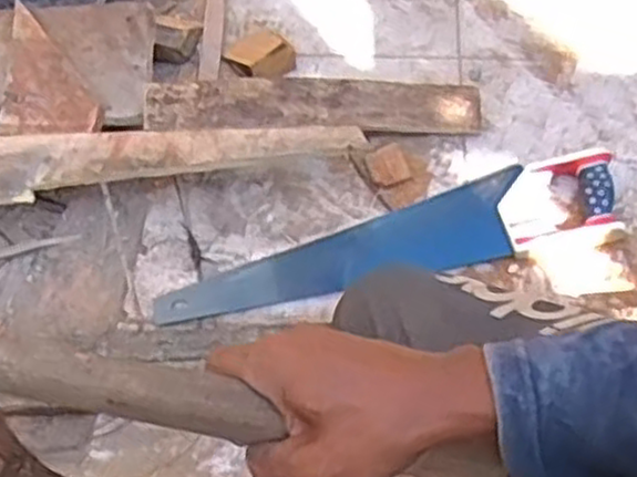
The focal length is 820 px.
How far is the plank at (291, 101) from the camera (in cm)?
97.7
